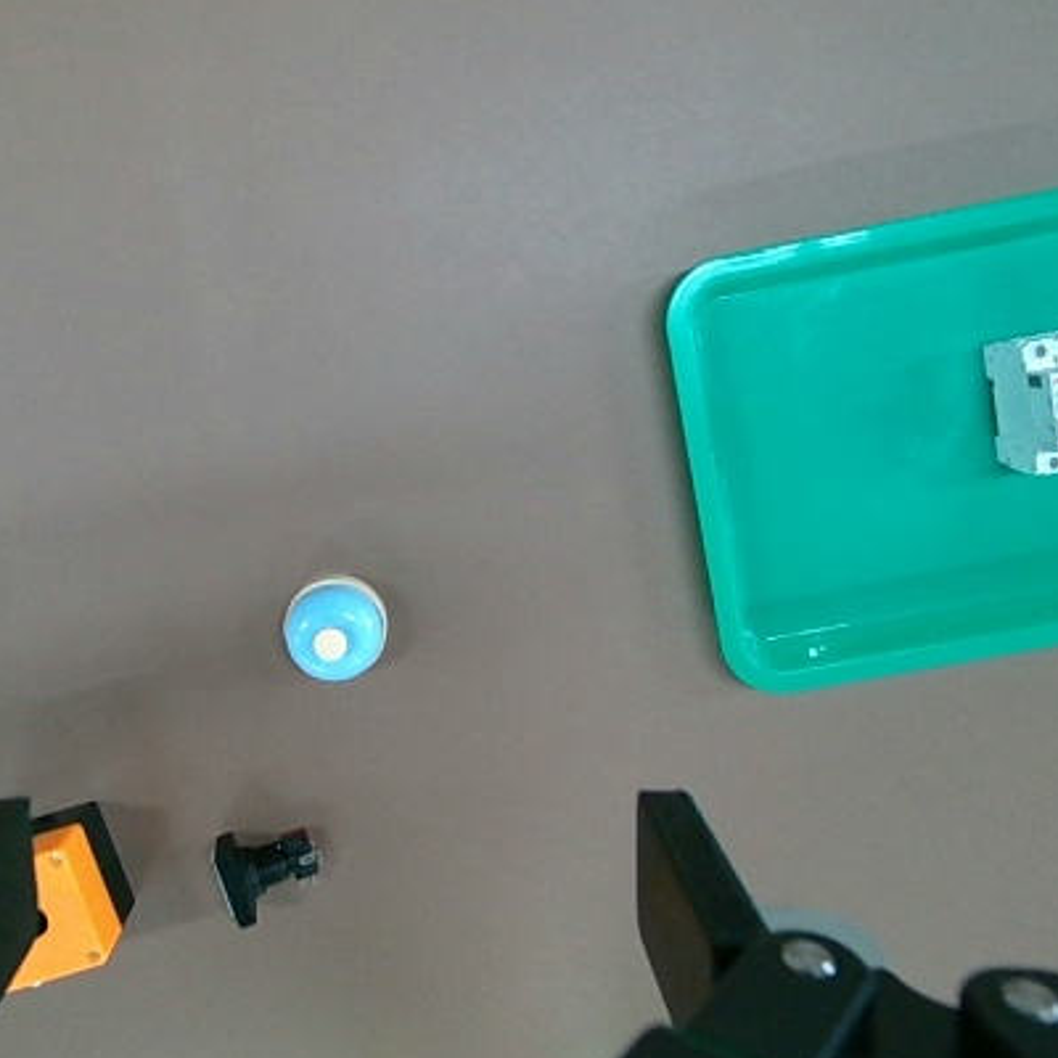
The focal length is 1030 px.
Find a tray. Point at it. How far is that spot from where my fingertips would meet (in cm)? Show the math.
Where the fingertips would meet: pixel (335, 813), depth ≈ 16.4 cm
Tray: pixel (876, 548), depth ≈ 63.2 cm
Ahead = object depth - fingertip depth = 63.2 - 16.4 = 46.8 cm
Right of the fingertips ≈ 30.5 cm
Down from the fingertips ≈ 0.7 cm
Total distance = √(ahead² + right² + down²) = √(46.8² + 30.5² + 0.7²) = 55.9 cm
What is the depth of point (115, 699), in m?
0.664
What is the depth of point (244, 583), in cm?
65.1
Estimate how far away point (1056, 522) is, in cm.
62.6
